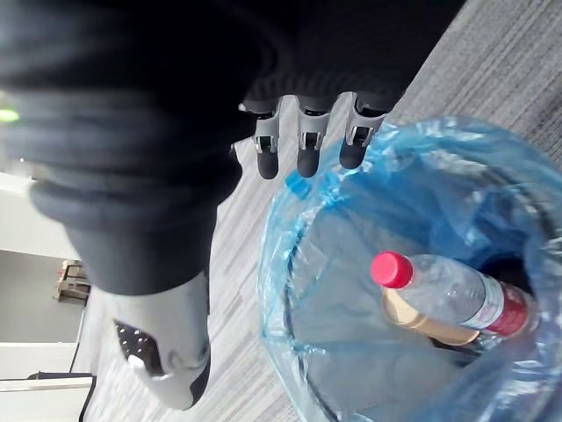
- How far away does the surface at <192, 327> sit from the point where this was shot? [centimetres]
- Roughly 9.8 centimetres from the viewpoint.
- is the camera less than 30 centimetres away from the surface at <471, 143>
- yes
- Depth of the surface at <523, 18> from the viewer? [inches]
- That's 14.5 inches.
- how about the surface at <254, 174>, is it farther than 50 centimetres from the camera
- yes
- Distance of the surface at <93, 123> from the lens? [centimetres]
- 4.1 centimetres or so.
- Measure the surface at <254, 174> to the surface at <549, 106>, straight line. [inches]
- Around 29.1 inches.
